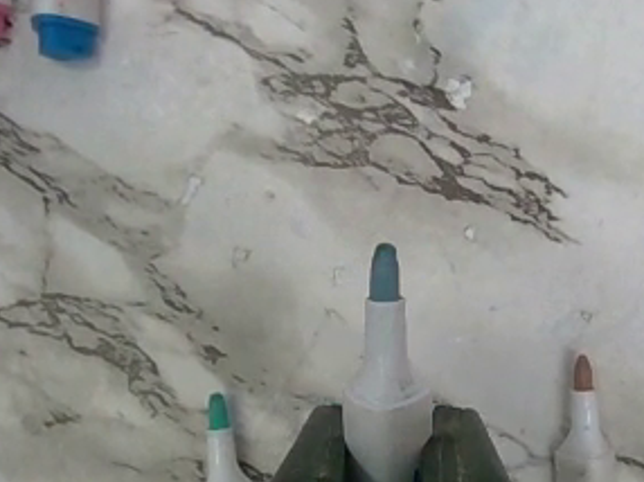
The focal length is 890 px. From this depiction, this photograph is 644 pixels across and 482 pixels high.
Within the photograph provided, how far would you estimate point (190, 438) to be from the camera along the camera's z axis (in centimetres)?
19.2

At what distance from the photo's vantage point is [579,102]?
18.1 cm

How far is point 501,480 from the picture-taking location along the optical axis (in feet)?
0.338

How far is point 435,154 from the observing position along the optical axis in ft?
0.606

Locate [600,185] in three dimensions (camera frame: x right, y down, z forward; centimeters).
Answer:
(5.8, -1.2, 18.0)

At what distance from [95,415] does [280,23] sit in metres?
0.091

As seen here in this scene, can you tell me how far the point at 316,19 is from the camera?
0.188 metres

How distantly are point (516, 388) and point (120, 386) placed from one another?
0.277ft

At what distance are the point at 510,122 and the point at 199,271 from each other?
0.072 meters

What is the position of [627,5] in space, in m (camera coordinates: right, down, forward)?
(0.063, -0.048, 0.179)

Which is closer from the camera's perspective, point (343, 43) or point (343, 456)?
point (343, 456)

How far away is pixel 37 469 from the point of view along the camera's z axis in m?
0.197

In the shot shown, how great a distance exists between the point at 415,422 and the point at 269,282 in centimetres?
7.6

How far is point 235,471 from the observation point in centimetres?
18.6

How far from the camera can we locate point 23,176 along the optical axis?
0.197 metres

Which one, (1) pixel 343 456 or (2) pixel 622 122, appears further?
(2) pixel 622 122

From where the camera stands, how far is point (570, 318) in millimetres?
181

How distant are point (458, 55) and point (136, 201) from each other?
74 millimetres

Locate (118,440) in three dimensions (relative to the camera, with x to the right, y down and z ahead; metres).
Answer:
(-0.043, 0.043, 0.194)

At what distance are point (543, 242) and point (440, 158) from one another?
0.028 metres
